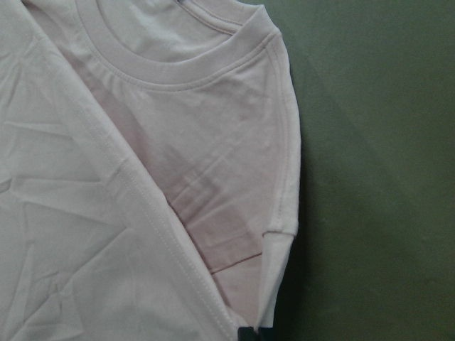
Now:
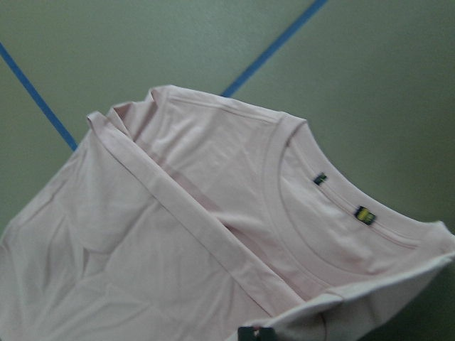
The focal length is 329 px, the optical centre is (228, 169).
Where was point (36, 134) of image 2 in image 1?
out of view
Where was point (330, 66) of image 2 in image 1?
out of view
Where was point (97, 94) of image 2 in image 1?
out of view
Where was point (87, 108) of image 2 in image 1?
out of view
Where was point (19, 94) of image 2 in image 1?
out of view
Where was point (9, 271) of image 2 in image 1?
out of view
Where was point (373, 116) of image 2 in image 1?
out of view
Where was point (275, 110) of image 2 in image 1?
out of view
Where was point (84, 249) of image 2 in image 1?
out of view
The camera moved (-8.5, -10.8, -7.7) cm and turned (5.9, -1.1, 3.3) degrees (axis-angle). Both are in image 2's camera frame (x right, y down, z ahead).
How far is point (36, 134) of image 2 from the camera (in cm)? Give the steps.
In image 1: out of view, so can't triangulate
Estimated depth ~ 40.1 cm
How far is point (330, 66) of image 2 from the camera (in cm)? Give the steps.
In image 1: out of view, so can't triangulate
Estimated depth ~ 33.0 cm
